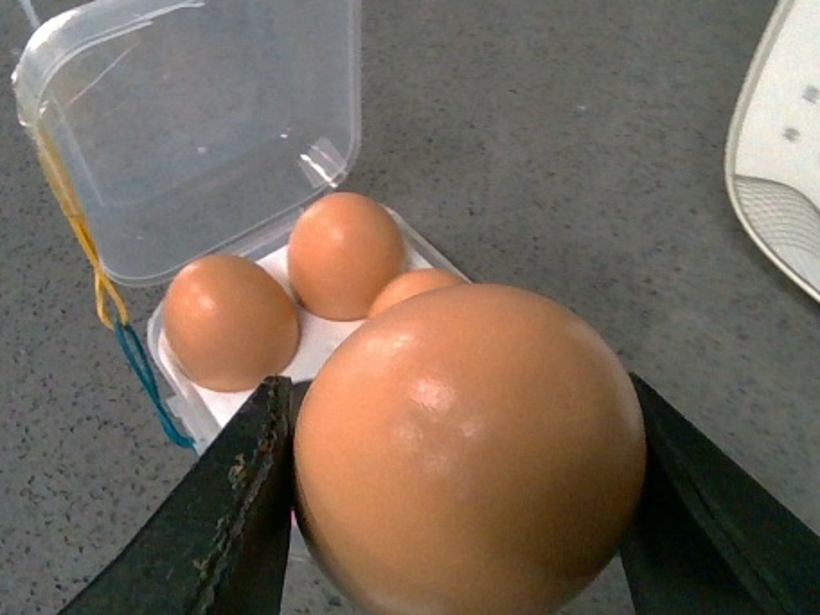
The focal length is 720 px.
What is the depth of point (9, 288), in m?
0.303
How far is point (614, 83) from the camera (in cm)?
38.9
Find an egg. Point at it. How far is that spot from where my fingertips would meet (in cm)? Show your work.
Where the fingertips would meet: pixel (433, 399), depth ≈ 10.0 cm
Egg: pixel (470, 454), depth ≈ 7.4 cm
Ahead = object depth - fingertip depth = 7.4 - 10.0 = -2.6 cm
Right of the fingertips ≈ 0.2 cm
Down from the fingertips ≈ 0.0 cm
Straight-line distance = sqrt(ahead^2 + right^2 + down^2) = sqrt((-2.6)^2 + 0.2^2 + 0.0^2) = 2.6 cm
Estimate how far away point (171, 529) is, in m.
0.069
